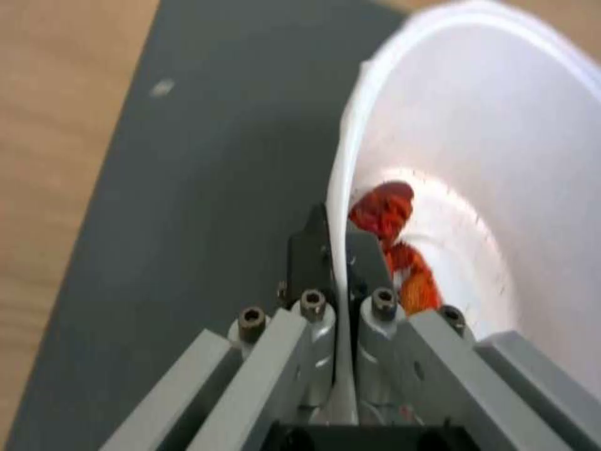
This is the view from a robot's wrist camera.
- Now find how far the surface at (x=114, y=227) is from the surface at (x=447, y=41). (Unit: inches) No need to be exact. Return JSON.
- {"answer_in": 9}
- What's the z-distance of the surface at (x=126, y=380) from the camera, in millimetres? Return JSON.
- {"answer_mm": 176}
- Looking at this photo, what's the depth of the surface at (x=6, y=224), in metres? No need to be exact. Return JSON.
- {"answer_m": 0.19}
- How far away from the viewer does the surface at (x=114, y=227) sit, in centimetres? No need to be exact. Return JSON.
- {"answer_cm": 20}
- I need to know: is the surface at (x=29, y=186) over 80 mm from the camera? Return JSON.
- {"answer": true}
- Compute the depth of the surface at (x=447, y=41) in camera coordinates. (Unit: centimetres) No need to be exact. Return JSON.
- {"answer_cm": 17}
